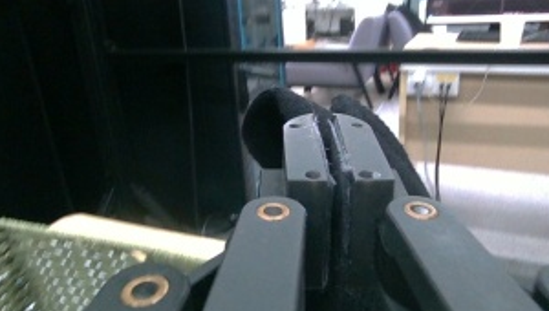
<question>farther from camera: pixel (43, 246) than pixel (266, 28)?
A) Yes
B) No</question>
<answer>B</answer>
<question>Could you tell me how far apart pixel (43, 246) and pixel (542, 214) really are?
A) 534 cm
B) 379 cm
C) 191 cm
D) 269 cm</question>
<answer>C</answer>
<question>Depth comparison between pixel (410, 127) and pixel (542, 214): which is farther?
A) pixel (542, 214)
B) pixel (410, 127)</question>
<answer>A</answer>
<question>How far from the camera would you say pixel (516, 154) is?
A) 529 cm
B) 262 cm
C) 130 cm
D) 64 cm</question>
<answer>C</answer>
